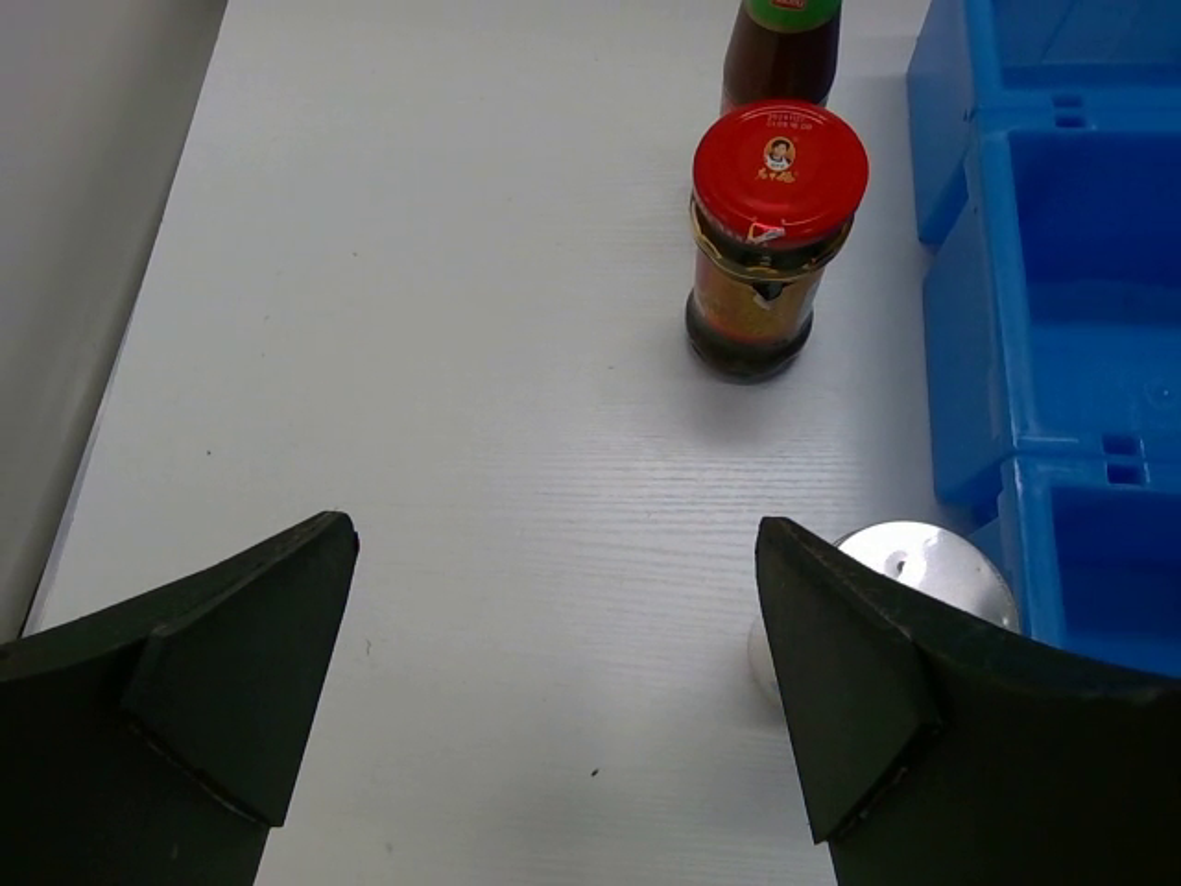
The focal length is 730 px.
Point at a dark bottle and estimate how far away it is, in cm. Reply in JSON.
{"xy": [785, 41], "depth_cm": 31.1}
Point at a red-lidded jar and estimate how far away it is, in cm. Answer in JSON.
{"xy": [781, 167], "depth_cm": 27.3}
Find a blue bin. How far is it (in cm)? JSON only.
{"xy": [969, 87], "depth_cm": 31.0}
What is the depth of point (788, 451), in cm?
37.6
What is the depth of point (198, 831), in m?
0.091
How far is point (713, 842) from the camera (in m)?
0.322
